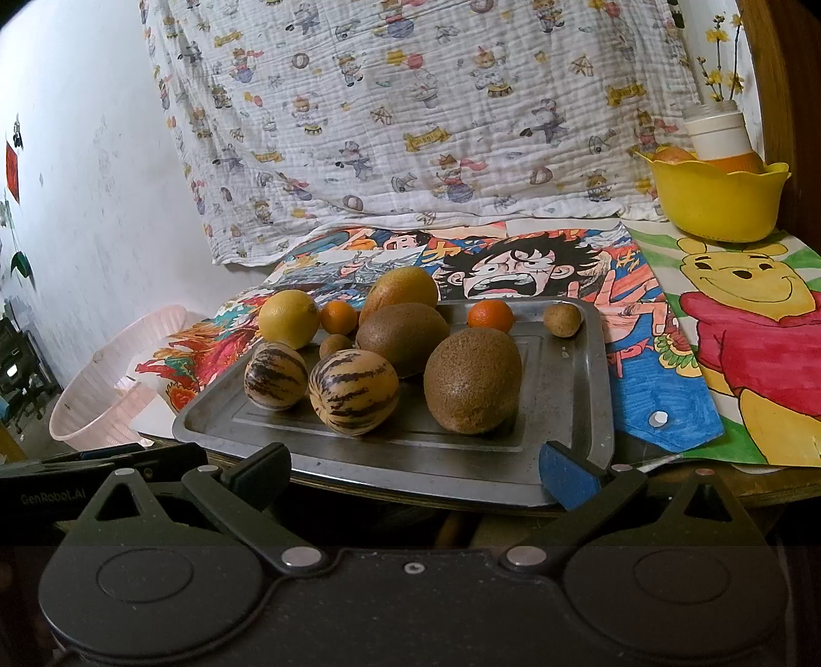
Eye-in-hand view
(1) quick depth q: does the tray seen at (409, 457) need to go farther from the cam or closer to the cam to get to the lemon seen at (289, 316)? Format: JSON
Solution: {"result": "farther"}
(2) If the fingers spread to 91mm, is the striped melon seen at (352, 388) too wide for them? Format: JSON
Solution: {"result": false}
(3) If the robot picked up the lemon and set it down at the striped melon, would the object move farther from the camera or closer to the camera? Format: JSON
Solution: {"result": "closer"}
(4) If the tray seen at (409, 457) were slid to the lemon, which way would it move in the image, down or up? Format: JSON
Solution: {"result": "up"}
